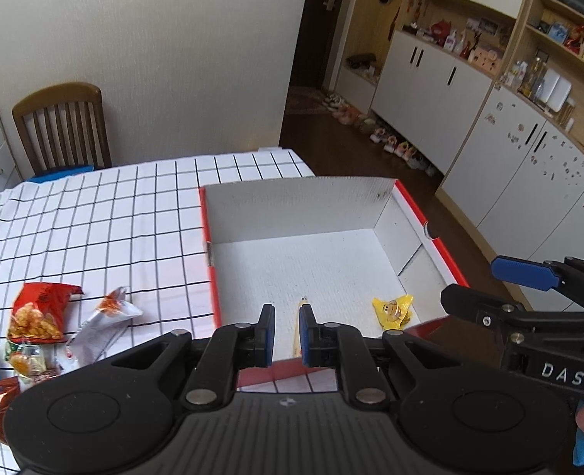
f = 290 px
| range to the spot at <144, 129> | 1.04 metres |
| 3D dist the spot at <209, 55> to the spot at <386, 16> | 2.26 metres |
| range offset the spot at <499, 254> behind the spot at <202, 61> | 0.55 metres |
